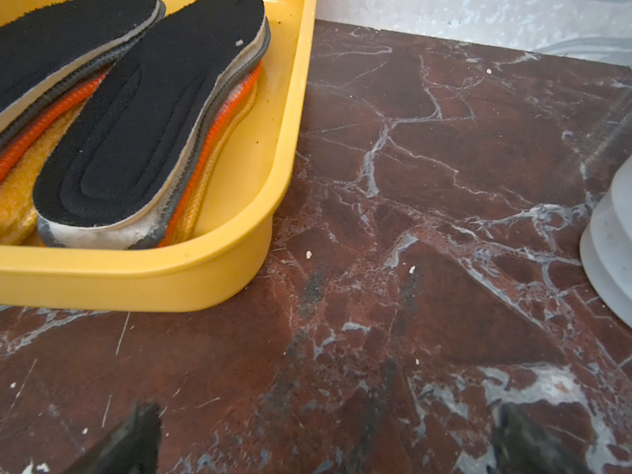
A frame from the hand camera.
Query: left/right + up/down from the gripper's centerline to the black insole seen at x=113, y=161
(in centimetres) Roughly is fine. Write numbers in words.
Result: eleven centimetres left and four centimetres up
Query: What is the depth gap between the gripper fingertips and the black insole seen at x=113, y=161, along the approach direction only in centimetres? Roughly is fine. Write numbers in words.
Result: eleven centimetres
